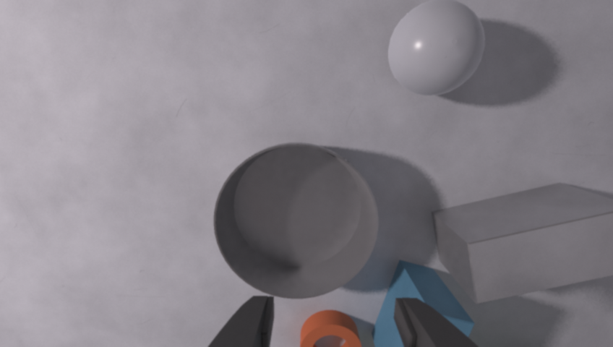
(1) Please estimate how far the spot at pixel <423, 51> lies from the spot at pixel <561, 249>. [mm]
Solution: 151
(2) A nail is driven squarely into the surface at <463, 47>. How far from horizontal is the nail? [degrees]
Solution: 79
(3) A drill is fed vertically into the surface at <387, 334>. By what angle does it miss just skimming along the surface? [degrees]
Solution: 0
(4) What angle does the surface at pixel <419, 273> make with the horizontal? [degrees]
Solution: 90
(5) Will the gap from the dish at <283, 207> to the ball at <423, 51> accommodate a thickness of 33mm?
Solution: Yep.
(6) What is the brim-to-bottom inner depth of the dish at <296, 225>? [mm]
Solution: 35
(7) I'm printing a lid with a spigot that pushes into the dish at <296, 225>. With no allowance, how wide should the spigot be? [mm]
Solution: 109
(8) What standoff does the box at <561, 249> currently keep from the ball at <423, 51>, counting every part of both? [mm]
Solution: 92
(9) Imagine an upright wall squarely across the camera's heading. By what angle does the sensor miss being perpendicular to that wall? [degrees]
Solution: 13
